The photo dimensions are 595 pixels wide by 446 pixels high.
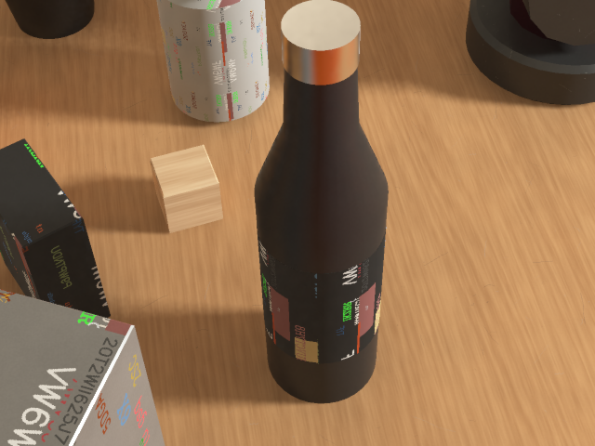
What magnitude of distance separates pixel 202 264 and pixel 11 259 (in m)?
0.110

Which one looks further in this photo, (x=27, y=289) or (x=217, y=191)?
(x=217, y=191)

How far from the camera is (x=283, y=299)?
0.477 m

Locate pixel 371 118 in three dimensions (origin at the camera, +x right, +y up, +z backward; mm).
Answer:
(49, 70, -677)

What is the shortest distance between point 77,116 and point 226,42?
0.424ft

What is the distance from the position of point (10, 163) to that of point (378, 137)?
0.802ft

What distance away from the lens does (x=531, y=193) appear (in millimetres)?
631

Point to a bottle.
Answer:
(321, 215)

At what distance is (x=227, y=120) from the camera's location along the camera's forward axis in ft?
2.194

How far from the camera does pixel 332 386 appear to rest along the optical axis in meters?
0.526

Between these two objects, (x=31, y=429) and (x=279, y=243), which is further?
(x=279, y=243)

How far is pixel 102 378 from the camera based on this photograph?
341 millimetres

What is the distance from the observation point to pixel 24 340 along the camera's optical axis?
13.85 inches

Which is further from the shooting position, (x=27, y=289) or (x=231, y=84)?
(x=231, y=84)

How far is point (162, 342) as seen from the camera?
566 millimetres

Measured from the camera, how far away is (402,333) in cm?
56.7

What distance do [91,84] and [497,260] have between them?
30.7 cm

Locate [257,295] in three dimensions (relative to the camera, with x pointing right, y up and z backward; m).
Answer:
(-0.023, -0.042, -0.585)
